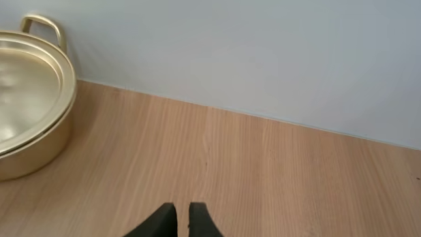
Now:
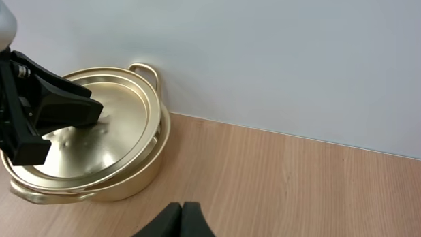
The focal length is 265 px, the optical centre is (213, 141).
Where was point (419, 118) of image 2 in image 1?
[326, 90]
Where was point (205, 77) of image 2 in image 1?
[118, 39]
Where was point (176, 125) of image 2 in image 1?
[87, 94]
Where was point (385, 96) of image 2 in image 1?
[298, 67]
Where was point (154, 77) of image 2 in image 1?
[55, 34]
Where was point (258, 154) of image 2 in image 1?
[179, 125]
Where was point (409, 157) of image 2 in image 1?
[319, 129]
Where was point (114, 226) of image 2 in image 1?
[5, 209]
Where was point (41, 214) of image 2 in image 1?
out of view
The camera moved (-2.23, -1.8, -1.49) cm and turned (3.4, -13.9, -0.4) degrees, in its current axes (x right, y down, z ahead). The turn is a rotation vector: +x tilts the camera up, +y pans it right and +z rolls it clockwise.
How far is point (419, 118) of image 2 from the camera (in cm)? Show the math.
Same point in image 1: (326, 90)
Lens distortion: small
Without the rotation = (326, 90) rotated by (-3.4, 13.9, 0.4) degrees = (411, 101)
Parallax in y = 101 - 118 = -17 px
Pixels from centre = 101 - 141 = -40 px
Depth = (focal length · move down - pixels from centre · move ahead) / parallax = (265 · (-1.8) - (-40) · (-1.49)) / (-17) = (-477 - 59.6) / (-17) = -536.6 / (-17) = 31.6 cm
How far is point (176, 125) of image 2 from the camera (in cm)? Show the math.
Same point in image 1: (87, 94)
Lens distortion: small
Without the rotation = (87, 94) rotated by (-3.4, 13.9, 0.4) degrees = (160, 113)
Parallax in x = 160 - 176 = -16 px
Pixels from centre = 160 - 213 = -53 px
Depth = (focal length · move right - pixels from centre · move ahead) / parallax = (265 · (-2.23) - (-53) · (-1.49)) / (-16) = (-590.95 - 78.97) / (-16) = -669.92 / (-16) = 41.9 cm
